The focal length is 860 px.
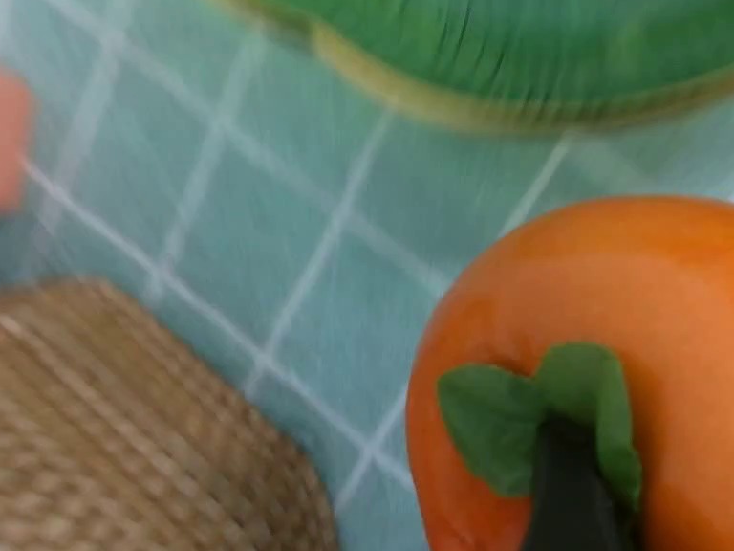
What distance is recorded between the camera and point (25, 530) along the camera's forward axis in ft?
0.627

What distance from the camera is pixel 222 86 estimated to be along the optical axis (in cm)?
25.0

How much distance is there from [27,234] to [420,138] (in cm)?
13.9

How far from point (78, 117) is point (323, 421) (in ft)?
0.392

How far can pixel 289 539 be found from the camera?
233 millimetres

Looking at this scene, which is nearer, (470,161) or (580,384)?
(580,384)

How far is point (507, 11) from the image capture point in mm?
207

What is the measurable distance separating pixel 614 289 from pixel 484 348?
24 millimetres

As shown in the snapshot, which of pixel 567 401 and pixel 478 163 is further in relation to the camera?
pixel 478 163

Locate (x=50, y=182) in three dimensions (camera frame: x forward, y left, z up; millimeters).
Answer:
(282, 98, 29)

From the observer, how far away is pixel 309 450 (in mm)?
255

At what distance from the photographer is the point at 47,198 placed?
0.284 metres

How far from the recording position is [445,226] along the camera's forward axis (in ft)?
0.747

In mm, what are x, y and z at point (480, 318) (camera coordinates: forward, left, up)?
(124, -16, -6)

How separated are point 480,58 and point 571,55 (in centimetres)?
2.2

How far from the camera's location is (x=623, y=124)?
0.668 feet

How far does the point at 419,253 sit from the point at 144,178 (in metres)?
0.091

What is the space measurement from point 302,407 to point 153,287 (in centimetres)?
6.1

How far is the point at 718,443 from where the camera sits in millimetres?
89

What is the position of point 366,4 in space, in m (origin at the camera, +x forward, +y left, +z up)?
(0.215, 0.000, 0.067)

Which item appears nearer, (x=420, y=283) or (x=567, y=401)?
(x=567, y=401)
